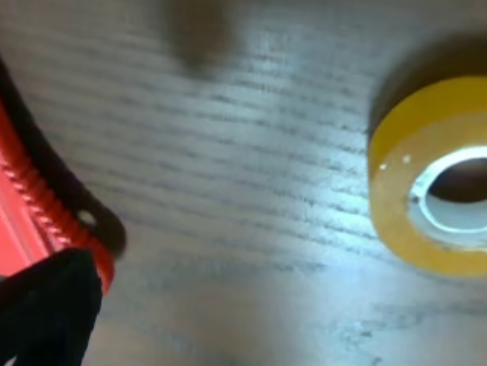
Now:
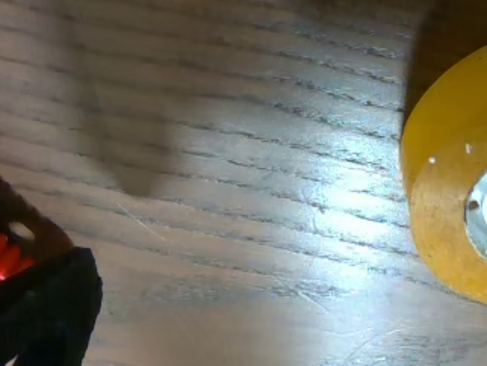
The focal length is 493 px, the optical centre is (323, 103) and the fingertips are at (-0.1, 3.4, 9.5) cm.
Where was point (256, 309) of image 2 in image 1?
[261, 281]
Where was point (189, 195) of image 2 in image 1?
[214, 192]
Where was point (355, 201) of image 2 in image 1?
[335, 198]
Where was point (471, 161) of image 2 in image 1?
[408, 168]
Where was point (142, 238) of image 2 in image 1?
[177, 223]
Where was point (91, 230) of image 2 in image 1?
[139, 217]
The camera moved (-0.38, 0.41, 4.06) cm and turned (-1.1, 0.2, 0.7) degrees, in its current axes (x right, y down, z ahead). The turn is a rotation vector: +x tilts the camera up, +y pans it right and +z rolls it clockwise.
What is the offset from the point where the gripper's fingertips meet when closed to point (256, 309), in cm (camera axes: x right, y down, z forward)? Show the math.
Match in image 1: (261, 281)
Lens distortion: small
With the camera's turn undone = (261, 281) rotated by (1.1, -0.2, -0.7) degrees = (262, 271)
Disparity in y = 271 − 309 = -38 px
Pixels from centre = 271 − 103 = 168 px
Depth = (focal length × move down − pixels from centre × move ahead) / disparity = (493 × 0.41 − 168 × 4.06) / (-38) = (202.13 − 682.08) / (-38) = -479.95 / (-38) = 12.6 cm
Right of the camera = (x − centre x) × depth / focal length = (256 − 323) × 12.6 / 493 = -1.7 cm
Down from the camera = (y − centre y) × depth / focal length = (309 − 103) × 12.6 / 493 = 5.3 cm
From the fingertips = (right, down, depth) − fingertips = (-1.7, 5.3, 12.6) − (-0.1, 3.4, 9.5) = (-1.6, 1.9, 3.1) cm
Would the fingertips close on that exact spot? no
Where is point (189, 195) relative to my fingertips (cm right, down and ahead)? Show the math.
Match in image 1: (214, 192)
Lens distortion: small, but the shift is too small to rely on once the turn is undone
Estimated depth ≈ 11.1 cm
Right of the camera = (x − centre x) × depth / focal length = (189 − 323) × 11.1 / 493 = -3.0 cm
Down from the camera = (y − centre y) × depth / focal length = (195 − 103) × 11.1 / 493 = 2.1 cm
From the fingertips = (right, down, depth) − fingertips = (-3.0, 2.1, 11.1) − (-0.1, 3.4, 9.5) = (-2.9, -1.3, 1.6) cm
Would the fingertips close on that exact spot? no
